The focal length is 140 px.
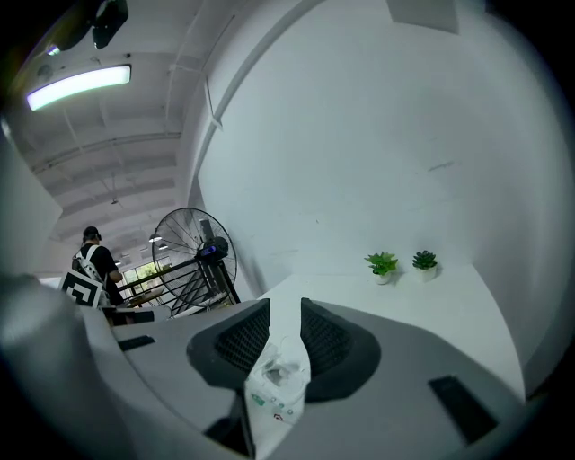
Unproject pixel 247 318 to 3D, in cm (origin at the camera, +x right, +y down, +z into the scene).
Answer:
(-2.5, 5.5, 7.7)

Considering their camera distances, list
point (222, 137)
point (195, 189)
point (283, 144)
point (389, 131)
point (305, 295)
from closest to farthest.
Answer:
1. point (389, 131)
2. point (305, 295)
3. point (283, 144)
4. point (222, 137)
5. point (195, 189)

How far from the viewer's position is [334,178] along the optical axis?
0.460 m

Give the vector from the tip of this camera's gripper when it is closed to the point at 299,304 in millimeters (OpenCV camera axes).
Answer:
(51, 200, 344)

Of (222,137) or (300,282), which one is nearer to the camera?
(300,282)

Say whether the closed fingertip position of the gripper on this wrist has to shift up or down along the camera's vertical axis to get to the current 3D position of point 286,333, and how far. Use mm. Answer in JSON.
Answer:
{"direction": "down", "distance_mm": 225}

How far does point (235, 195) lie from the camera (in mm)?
976

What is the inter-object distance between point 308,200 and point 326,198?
8.5 cm

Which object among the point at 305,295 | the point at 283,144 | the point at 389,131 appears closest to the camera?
the point at 389,131

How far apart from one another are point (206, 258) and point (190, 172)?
1.613 metres

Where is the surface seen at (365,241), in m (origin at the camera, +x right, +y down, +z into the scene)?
(0.275, 0.029, 0.441)

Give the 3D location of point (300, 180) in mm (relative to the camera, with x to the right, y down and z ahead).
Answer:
(57, -228, 562)

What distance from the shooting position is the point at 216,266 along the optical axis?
0.911m

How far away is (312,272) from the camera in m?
0.652

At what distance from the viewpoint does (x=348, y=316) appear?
7.4cm

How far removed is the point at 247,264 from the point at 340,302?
36.66 inches

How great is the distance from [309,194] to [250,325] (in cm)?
53.6

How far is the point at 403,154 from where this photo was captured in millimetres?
288

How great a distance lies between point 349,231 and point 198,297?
12.943 feet

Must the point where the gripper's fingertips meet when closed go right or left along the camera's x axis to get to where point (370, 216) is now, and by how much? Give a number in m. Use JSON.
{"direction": "right", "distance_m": 0.284}

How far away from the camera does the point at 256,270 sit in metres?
1.058

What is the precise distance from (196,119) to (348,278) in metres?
2.174

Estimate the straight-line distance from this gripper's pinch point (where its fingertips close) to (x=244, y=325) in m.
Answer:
0.039

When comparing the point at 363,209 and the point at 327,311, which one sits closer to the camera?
the point at 327,311

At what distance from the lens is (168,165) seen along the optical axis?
8.193ft

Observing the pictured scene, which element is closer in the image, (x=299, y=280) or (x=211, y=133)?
(x=299, y=280)

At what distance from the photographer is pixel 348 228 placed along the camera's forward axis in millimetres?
476
